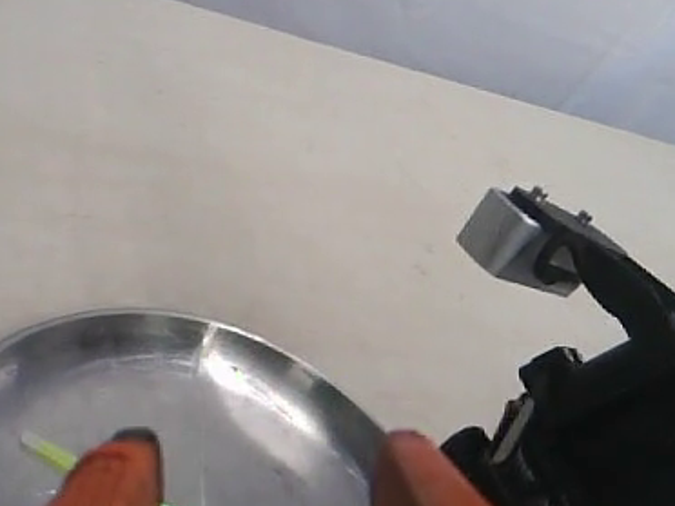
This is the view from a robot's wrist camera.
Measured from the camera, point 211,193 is 0.496 m away.
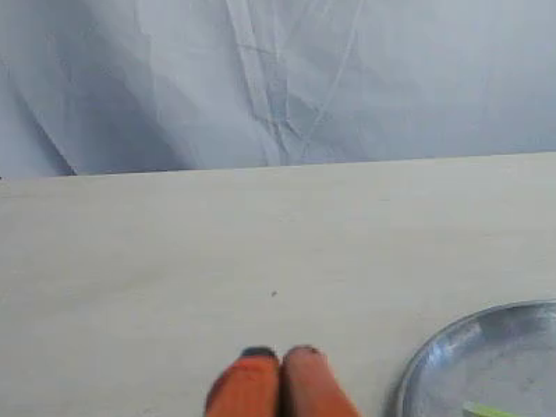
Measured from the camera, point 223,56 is 0.735 m away.
